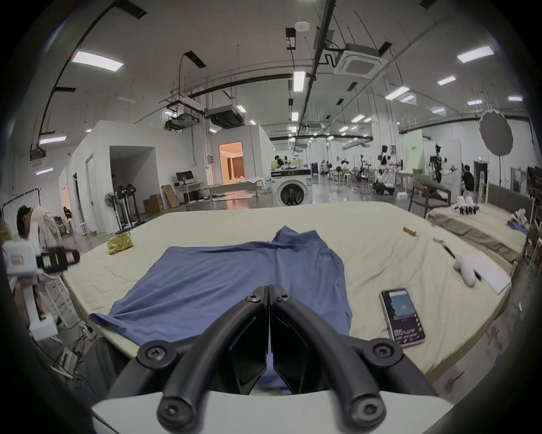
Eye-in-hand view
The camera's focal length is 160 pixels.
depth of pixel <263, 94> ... 7148 mm.
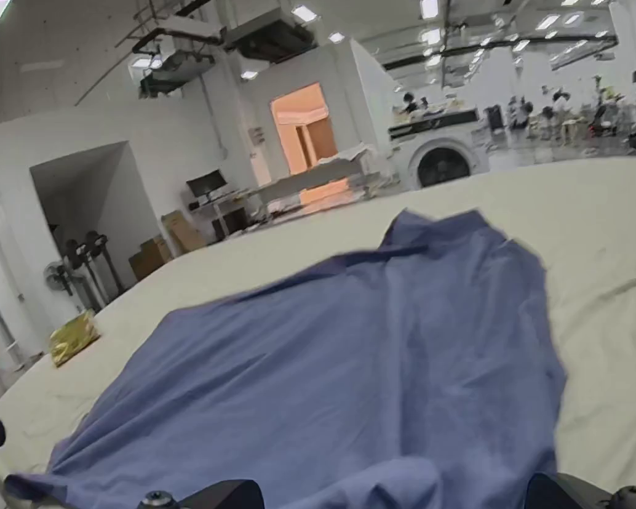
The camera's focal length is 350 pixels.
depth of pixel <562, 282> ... 307 mm.
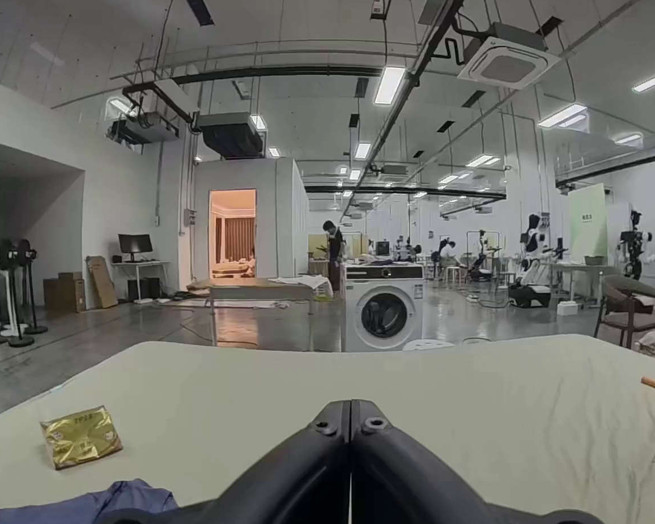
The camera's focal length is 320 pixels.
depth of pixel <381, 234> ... 8594 mm.
